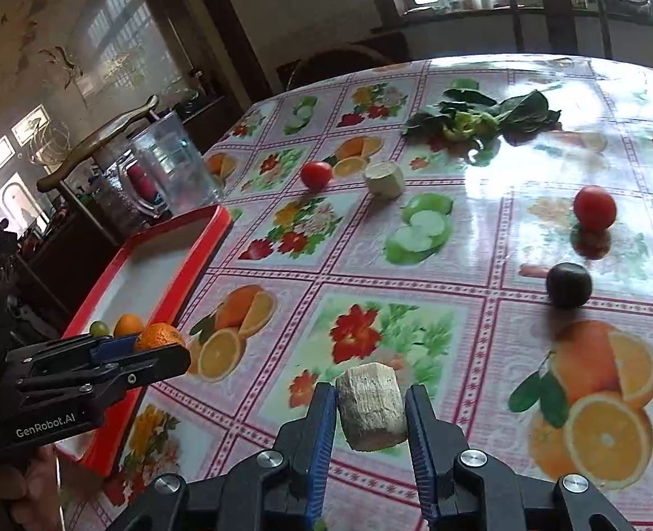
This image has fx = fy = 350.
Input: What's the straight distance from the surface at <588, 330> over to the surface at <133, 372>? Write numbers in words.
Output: Two hundred forty-six millimetres.
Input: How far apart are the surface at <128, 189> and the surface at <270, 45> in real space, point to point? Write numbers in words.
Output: One thousand six hundred ninety-two millimetres.
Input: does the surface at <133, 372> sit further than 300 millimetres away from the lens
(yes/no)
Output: No.
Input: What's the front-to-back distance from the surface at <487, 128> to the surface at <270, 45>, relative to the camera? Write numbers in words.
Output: One thousand three hundred seventy millimetres.
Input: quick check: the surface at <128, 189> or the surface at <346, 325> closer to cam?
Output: The surface at <346, 325>.
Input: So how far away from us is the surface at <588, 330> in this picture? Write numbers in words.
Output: One hundred forty-two millimetres.
